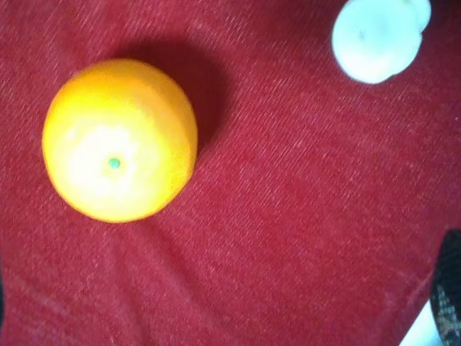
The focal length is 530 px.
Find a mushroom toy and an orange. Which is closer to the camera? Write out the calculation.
Mushroom toy: pixel (379, 33), depth ~ 26.3 cm
Orange: pixel (120, 140), depth ~ 23.3 cm
Depths: 23.3 < 26.3
Closer to the camera: orange
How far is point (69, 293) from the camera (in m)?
0.33
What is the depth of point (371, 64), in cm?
26.8
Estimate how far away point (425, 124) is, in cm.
30.6
